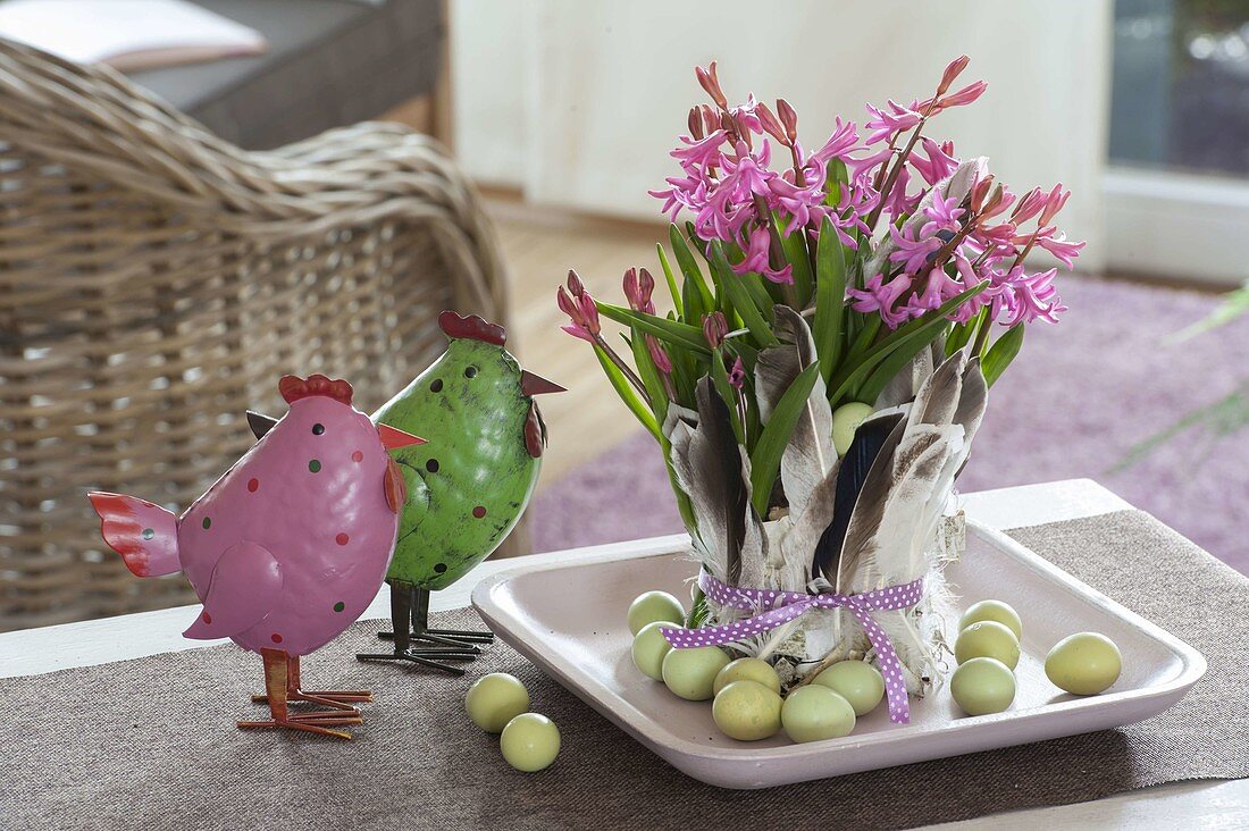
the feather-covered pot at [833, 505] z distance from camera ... 122.7 cm.
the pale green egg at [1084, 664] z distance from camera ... 127.1 cm.
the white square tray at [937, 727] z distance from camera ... 121.3 cm.
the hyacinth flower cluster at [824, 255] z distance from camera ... 117.4 cm.
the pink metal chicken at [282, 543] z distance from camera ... 120.4 cm.
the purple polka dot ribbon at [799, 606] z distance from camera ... 124.1 cm.
